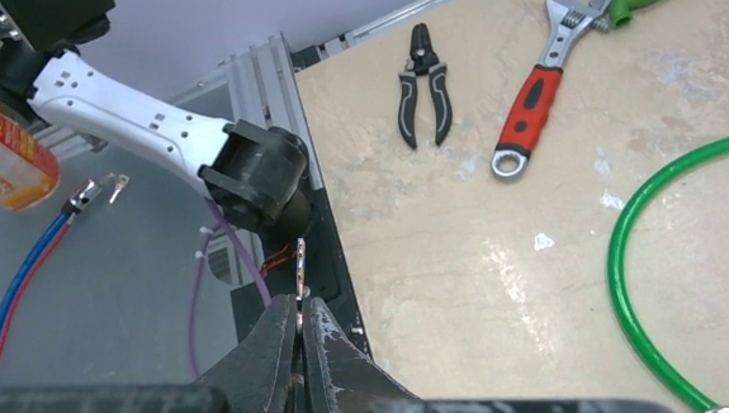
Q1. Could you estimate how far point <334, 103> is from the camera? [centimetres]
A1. 66.7 centimetres.

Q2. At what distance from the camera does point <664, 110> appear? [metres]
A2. 0.538 metres.

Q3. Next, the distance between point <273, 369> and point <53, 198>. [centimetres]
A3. 76.6 centimetres.

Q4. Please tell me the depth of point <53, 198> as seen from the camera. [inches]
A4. 28.7 inches.

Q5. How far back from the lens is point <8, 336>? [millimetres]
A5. 639 millimetres.

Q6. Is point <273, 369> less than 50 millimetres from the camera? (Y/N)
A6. N.

